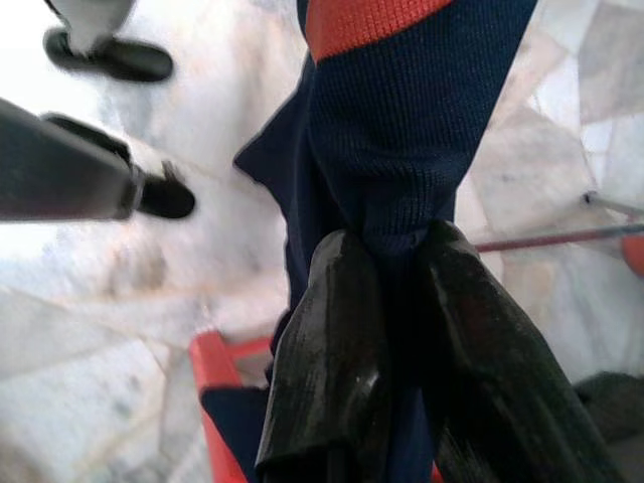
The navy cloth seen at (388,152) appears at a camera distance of 0.07 metres.
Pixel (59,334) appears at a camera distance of 0.64 metres.
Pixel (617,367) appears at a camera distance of 0.91 metres.
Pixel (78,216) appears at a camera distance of 0.31 metres.
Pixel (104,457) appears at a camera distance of 0.66 metres.
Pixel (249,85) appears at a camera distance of 0.69 metres.
